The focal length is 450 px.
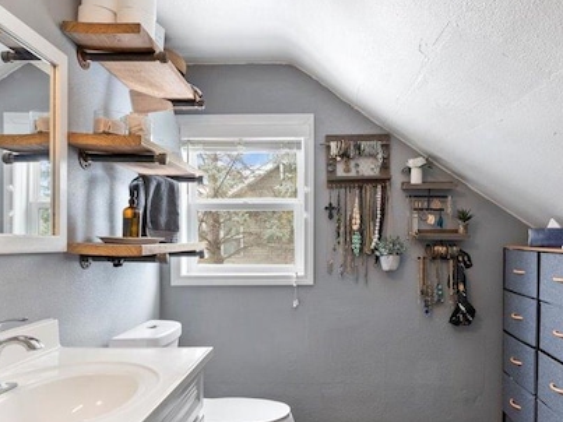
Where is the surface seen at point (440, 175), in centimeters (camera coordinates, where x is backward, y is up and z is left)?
(-255, 20, -91)

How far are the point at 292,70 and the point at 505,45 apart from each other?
1.60 m

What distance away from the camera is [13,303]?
4.70 feet

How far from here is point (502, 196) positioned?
232cm

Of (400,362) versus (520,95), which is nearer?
(520,95)

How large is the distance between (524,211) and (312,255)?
3.85 feet

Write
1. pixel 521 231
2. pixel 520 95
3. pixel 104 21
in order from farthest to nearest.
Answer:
1. pixel 521 231
2. pixel 104 21
3. pixel 520 95

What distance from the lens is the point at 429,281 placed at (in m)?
2.52

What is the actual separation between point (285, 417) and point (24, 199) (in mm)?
1330

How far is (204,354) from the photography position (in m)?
1.51

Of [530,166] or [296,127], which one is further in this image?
[296,127]

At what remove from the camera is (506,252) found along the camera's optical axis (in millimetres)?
2429

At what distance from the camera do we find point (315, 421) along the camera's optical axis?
100 inches

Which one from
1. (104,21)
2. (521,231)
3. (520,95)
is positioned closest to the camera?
(520,95)

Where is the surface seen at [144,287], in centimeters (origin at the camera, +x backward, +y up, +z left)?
(-241, -40, 71)

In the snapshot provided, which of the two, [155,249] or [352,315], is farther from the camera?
[352,315]

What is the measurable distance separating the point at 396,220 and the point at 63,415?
1.89m

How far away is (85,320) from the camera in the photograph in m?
1.83

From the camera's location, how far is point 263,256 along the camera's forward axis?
273 centimetres

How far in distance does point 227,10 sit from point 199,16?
147 millimetres

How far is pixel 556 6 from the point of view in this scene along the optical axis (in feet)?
3.30

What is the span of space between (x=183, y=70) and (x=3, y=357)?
4.76 feet

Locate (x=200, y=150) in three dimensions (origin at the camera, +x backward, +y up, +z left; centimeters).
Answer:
(-280, 35, 47)
